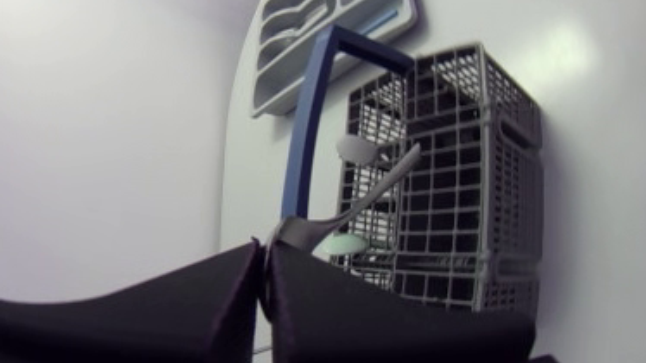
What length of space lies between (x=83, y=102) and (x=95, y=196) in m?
0.216

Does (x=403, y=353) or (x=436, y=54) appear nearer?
(x=403, y=353)

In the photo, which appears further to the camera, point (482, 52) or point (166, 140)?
point (166, 140)

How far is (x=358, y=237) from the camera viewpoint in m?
0.310

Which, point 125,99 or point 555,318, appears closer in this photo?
point 555,318

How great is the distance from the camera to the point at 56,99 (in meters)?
0.681

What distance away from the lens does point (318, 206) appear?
1.864ft

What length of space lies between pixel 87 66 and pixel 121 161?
252 millimetres

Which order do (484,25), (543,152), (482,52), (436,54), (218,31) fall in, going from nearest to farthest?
(482,52), (436,54), (543,152), (484,25), (218,31)

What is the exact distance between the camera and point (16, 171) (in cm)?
58.3

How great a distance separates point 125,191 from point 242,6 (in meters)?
0.742

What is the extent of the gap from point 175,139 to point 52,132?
284 millimetres

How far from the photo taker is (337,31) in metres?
0.256

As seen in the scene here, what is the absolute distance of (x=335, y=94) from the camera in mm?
594

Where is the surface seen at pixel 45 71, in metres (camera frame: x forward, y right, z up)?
(0.678, -0.604, 0.234)

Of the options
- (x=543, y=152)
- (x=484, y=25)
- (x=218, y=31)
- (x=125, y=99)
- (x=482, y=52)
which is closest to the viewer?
(x=482, y=52)

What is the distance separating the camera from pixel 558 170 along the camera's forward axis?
0.995 ft

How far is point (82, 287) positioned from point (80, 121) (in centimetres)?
35.0

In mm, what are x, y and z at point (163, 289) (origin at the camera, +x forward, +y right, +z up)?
(63, -28, -20)

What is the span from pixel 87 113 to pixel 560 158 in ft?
2.750

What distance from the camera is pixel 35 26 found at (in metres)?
0.682

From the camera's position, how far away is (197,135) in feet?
2.922

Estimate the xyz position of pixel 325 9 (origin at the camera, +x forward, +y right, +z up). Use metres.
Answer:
(0.632, 0.010, 0.296)
